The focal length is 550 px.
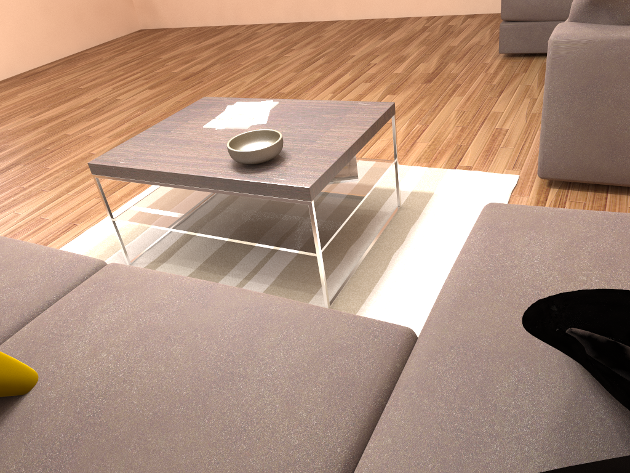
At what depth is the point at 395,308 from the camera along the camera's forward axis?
213 cm

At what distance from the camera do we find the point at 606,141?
2487 mm

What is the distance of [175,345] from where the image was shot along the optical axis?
1.25m

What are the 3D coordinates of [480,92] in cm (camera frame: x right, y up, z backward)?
(124, 108, -409)

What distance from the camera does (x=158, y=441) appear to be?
3.40ft

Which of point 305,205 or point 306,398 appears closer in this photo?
point 306,398

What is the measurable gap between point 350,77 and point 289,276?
9.69 feet

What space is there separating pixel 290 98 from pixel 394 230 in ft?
7.80

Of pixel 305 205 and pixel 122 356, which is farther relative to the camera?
pixel 305 205

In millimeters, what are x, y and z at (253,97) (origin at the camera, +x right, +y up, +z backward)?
(-537, 1221, -4782)

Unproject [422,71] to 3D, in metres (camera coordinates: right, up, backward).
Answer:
(0.94, 1.43, -4.72)

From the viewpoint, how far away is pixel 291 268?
2467mm

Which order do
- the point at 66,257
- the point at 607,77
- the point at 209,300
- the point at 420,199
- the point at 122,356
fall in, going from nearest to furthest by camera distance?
1. the point at 122,356
2. the point at 209,300
3. the point at 66,257
4. the point at 607,77
5. the point at 420,199

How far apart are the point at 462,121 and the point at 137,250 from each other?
7.41 ft

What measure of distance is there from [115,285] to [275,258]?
1075 mm

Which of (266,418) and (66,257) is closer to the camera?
(266,418)

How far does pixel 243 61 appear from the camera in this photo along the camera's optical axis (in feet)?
19.5

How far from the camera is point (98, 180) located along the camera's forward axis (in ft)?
7.99

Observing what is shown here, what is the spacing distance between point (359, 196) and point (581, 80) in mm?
1103

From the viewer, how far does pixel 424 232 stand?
2566mm

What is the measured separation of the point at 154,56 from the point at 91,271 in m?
5.82

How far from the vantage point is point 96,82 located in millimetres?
6066

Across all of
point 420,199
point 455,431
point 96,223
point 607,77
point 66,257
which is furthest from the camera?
point 96,223
